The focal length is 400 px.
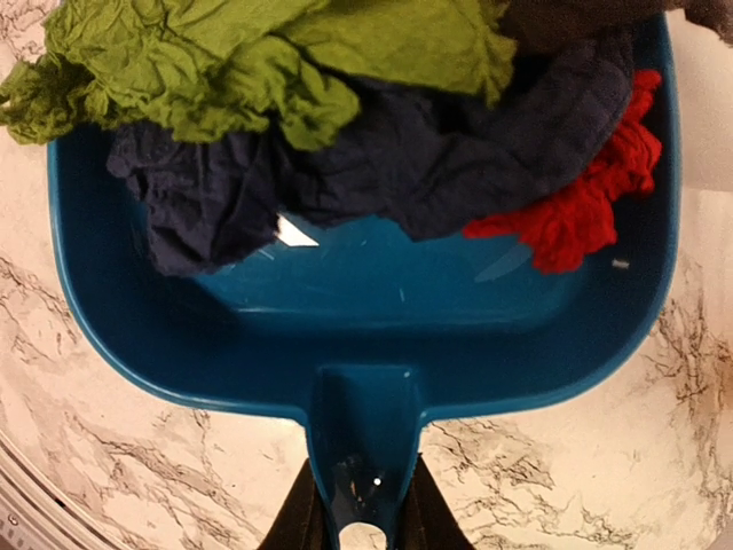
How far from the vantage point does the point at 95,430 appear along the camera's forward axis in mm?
174

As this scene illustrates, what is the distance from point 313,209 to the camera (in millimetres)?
65

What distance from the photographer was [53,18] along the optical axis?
41 mm

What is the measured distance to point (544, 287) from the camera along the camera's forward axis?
7.8 centimetres

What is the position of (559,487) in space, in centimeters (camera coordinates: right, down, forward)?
(12.3, 13.1, 19.4)

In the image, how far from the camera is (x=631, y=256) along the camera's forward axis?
0.065 meters

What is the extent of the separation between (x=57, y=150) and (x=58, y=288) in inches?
5.94

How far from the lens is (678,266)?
0.183 m

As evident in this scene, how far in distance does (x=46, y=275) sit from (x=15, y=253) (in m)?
0.028

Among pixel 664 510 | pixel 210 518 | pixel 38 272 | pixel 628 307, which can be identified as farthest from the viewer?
pixel 664 510

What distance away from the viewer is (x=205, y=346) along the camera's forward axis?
0.252 ft

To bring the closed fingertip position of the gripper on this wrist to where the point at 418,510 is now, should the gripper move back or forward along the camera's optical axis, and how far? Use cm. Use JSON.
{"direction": "back", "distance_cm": 2.6}

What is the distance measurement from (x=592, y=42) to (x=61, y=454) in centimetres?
28.8

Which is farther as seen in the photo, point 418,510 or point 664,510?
point 664,510

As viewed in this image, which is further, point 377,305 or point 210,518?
point 210,518

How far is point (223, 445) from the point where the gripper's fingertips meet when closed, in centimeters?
11.4

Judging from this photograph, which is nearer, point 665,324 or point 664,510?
point 665,324

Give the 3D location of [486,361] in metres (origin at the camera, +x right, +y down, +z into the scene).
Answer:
(0.025, 0.017, 0.073)

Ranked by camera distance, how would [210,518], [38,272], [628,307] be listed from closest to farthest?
[628,307] → [38,272] → [210,518]

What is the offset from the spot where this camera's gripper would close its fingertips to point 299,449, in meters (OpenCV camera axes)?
(-0.030, 0.036, 0.087)

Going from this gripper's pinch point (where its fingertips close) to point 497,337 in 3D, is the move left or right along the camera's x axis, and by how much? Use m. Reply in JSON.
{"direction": "right", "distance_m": 0.029}

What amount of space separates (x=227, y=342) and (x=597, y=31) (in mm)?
88

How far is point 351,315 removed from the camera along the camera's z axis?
0.269 ft

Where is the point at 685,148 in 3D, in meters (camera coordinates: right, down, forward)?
(0.201, -0.076, 0.175)

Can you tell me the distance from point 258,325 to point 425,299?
3.6 cm

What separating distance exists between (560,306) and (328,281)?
1.99 inches

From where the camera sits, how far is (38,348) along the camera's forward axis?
0.549ft
